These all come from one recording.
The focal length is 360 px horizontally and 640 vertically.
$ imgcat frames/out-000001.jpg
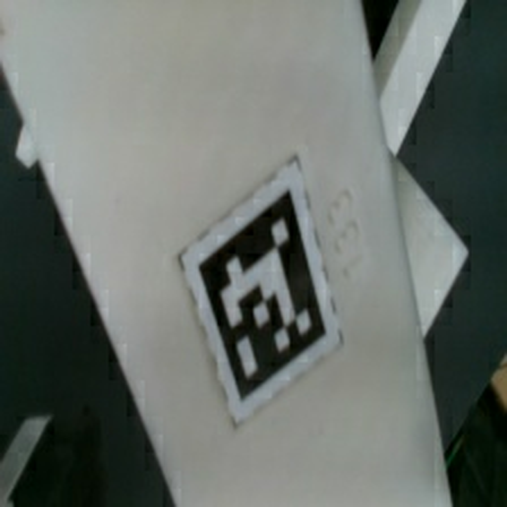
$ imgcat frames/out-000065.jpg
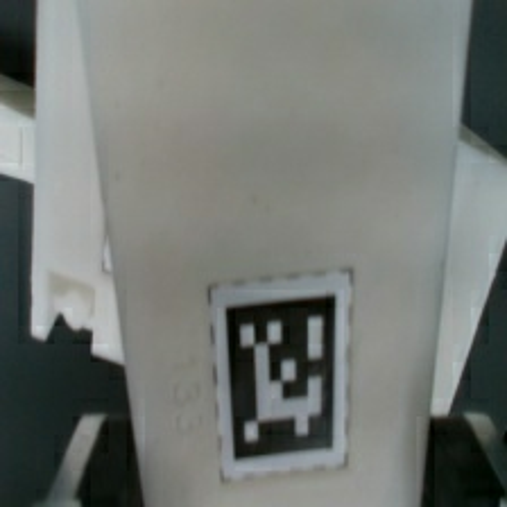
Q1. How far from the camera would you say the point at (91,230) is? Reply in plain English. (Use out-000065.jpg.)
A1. I'd estimate 0.092 m.

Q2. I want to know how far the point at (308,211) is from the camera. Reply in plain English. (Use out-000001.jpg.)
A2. It's roughly 0.071 m from the lens.

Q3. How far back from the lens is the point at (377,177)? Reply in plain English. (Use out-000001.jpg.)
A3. 0.070 m, roughly.

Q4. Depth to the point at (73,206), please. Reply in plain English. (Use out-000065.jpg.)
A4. Looks like 0.090 m.

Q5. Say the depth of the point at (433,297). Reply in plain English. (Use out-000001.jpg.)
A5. Roughly 0.111 m.

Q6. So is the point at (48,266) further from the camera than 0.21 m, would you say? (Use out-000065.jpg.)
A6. no

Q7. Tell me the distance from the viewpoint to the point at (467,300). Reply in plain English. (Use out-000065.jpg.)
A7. 0.097 m, roughly.

